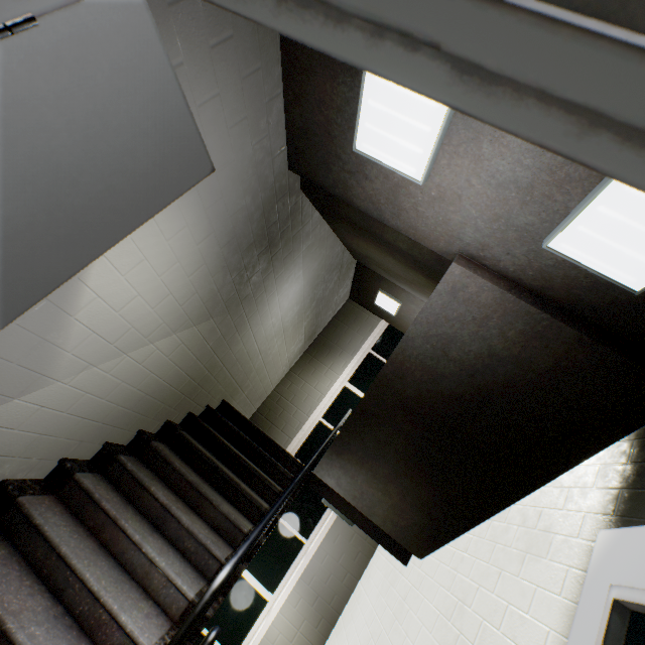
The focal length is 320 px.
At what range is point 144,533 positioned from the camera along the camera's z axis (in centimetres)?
224

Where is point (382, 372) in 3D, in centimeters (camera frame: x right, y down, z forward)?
(52, 44, 282)

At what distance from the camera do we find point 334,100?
1.94m

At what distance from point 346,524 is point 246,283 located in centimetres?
446

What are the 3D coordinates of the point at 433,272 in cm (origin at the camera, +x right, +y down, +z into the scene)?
(100, -45, 291)

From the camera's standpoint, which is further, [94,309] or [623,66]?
[94,309]

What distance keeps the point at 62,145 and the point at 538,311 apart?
2.34 metres

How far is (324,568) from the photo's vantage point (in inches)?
199

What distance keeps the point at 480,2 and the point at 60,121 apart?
2.22 feet

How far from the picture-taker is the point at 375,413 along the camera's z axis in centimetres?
305

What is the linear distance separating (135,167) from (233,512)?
2927mm

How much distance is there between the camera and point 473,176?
1.76 metres

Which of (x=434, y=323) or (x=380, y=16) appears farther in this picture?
(x=434, y=323)

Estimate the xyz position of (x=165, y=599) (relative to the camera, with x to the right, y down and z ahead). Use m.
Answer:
(-0.99, 1.74, 2.03)

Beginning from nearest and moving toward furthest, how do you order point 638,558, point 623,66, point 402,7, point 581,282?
1. point 623,66
2. point 402,7
3. point 638,558
4. point 581,282

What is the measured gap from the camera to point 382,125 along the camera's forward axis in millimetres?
1812

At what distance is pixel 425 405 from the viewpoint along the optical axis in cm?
273

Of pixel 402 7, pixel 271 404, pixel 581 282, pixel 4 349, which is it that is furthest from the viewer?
pixel 271 404

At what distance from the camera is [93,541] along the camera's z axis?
82.4 inches

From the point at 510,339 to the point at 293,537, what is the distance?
503 centimetres

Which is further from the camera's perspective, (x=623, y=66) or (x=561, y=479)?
(x=561, y=479)

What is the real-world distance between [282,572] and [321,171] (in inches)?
230

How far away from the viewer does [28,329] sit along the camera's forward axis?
1.60m
